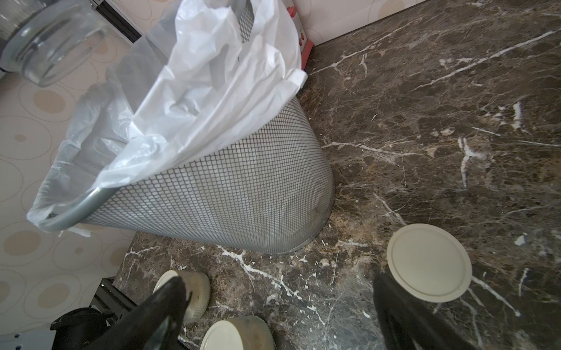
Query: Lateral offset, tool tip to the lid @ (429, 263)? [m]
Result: right by 0.171
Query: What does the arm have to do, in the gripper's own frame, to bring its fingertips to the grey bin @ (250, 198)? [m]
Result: left by 0.031, down by 0.021, forward by 0.103
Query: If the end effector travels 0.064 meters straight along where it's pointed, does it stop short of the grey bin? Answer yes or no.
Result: yes
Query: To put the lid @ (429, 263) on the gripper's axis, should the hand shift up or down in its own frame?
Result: down
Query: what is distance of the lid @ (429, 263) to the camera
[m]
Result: 0.226
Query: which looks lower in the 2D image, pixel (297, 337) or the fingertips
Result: pixel (297, 337)
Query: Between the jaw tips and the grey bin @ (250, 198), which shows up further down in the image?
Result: the jaw tips
